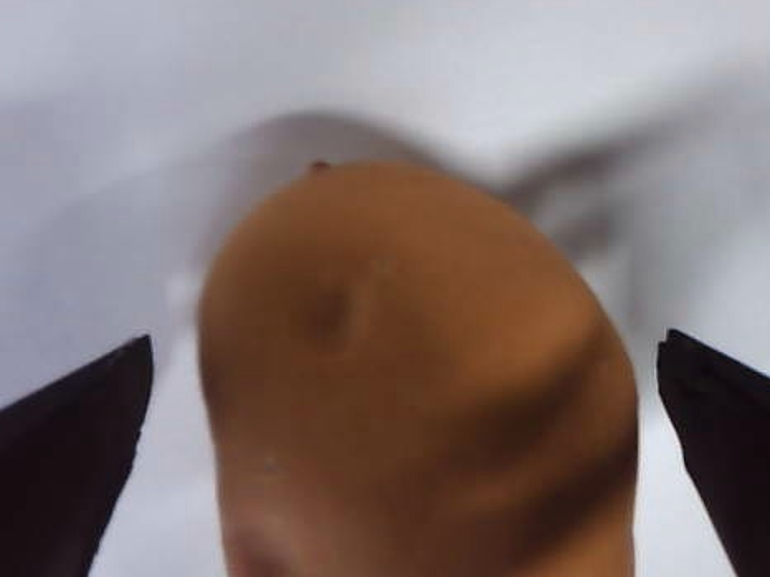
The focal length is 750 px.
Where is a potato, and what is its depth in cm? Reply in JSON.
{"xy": [420, 384], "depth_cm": 8.9}
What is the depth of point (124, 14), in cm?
14.5
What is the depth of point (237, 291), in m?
0.10
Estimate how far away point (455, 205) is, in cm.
10.3
